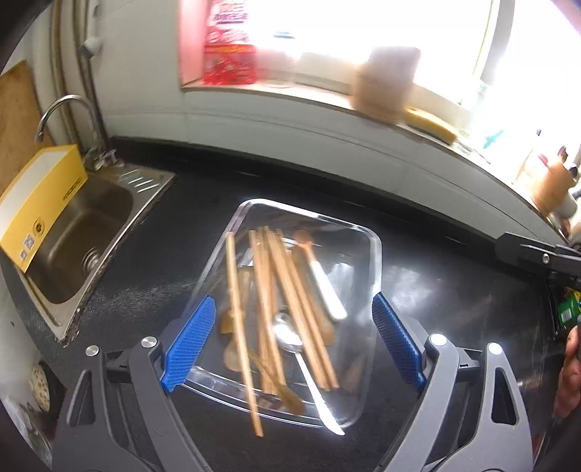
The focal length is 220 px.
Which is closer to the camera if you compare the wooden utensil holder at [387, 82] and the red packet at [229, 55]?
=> The wooden utensil holder
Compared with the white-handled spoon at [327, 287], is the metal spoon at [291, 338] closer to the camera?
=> Yes
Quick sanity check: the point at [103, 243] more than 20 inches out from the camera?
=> No
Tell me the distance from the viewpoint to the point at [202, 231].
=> 0.343 meters
